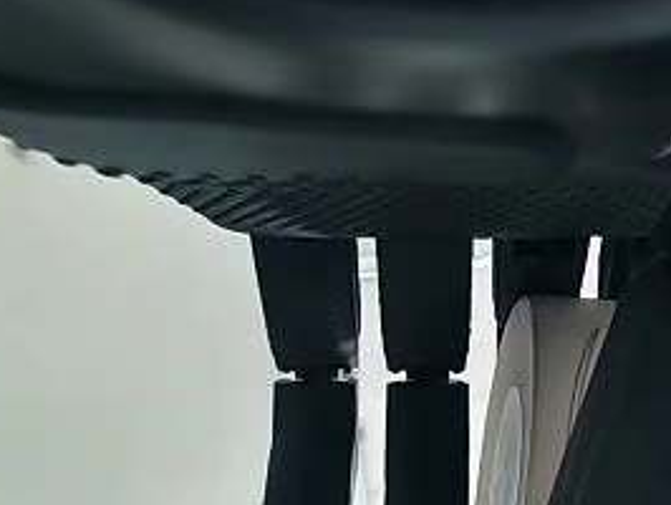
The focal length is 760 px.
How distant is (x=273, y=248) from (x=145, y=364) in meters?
0.752

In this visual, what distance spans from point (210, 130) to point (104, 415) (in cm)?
85.3

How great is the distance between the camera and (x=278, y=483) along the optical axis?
14.8cm

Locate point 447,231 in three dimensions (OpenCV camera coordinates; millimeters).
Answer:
(15, -3, 100)

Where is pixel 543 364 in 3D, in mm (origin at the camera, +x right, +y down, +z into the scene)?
(30, 16, 105)

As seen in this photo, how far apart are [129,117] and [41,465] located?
88.6 cm

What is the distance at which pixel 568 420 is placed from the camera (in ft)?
0.308

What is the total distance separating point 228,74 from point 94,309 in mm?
854

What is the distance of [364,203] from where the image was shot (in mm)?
94

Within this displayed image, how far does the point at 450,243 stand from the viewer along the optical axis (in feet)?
0.455

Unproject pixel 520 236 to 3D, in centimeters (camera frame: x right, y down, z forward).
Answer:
(2.6, -0.2, 10.5)

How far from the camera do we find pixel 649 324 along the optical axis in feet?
0.198

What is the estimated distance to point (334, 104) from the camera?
2.26 inches

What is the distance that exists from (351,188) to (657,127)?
0.126 ft

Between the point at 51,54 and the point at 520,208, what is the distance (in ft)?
0.182

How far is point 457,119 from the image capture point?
0.056 m

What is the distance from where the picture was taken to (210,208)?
105mm

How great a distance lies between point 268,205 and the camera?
0.102 m
